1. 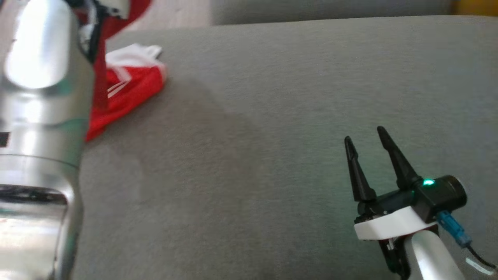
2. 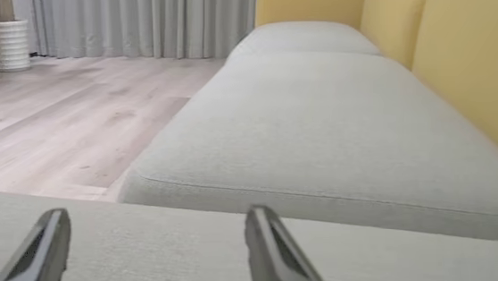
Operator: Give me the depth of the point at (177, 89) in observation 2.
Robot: 2.60 m
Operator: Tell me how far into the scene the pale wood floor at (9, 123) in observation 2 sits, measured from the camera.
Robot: 1.90 m
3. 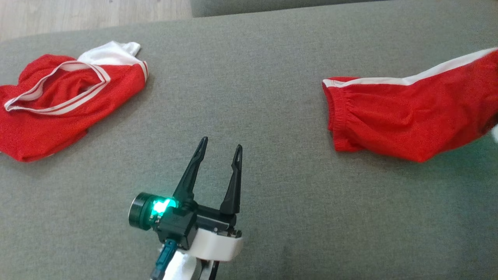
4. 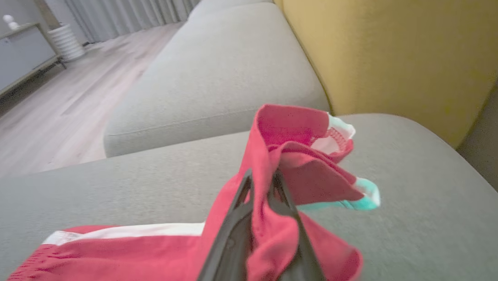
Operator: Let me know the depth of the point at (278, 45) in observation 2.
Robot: 1.73 m
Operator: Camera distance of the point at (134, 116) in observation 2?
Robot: 2.07 m
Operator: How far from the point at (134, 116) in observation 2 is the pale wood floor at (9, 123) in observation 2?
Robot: 0.59 m
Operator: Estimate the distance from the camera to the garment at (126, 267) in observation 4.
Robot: 0.18 m
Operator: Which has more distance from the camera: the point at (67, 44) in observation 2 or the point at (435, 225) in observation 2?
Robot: the point at (67, 44) in observation 2
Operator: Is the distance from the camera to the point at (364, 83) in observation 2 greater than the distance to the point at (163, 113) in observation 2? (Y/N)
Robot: N
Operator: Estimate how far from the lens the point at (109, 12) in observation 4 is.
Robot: 3.19 m
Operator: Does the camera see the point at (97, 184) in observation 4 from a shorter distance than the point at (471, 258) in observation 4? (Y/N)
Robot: N
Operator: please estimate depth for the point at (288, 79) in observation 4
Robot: 0.54 m
